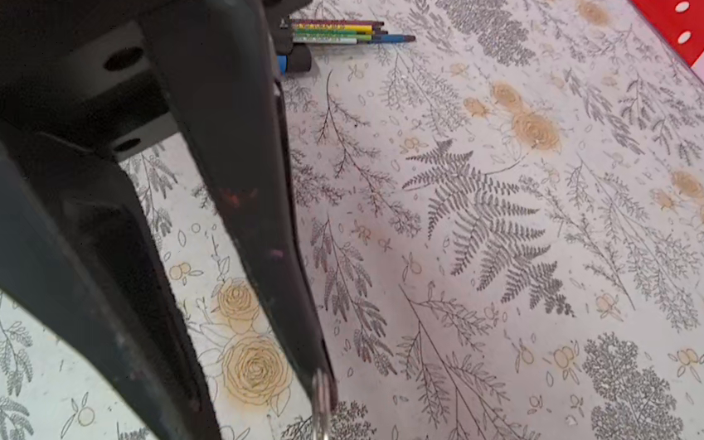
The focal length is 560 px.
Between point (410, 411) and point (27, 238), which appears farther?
point (410, 411)

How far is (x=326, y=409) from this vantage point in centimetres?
11.2

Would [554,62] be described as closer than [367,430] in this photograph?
No

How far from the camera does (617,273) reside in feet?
1.414

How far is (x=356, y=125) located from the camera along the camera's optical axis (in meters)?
0.445

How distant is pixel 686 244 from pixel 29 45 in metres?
0.497

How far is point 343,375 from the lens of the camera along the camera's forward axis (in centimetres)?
33.9

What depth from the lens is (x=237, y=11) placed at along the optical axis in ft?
0.301

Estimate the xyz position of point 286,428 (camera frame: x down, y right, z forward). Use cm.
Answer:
(10.5, -3.7, 31.5)

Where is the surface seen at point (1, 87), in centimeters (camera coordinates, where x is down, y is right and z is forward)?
(-2.1, -5.8, 8.8)

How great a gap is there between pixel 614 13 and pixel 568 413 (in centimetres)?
45.8

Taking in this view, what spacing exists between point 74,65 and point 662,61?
652 mm

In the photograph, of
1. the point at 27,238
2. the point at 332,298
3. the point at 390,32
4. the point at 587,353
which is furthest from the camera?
the point at 390,32

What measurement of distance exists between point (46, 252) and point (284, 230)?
0.136ft

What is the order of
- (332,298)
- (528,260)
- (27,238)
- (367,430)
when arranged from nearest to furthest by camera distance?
(27,238)
(367,430)
(332,298)
(528,260)

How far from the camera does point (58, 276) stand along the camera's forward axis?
9.7 cm

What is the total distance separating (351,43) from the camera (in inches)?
19.02

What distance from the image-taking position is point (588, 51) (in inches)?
22.72

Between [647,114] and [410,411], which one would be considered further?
[647,114]

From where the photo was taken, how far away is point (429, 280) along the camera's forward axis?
0.387 m

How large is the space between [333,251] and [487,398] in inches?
5.04

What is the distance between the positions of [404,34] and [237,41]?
45.1cm

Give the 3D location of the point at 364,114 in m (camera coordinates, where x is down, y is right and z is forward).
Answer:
(-0.083, 0.009, 0.454)
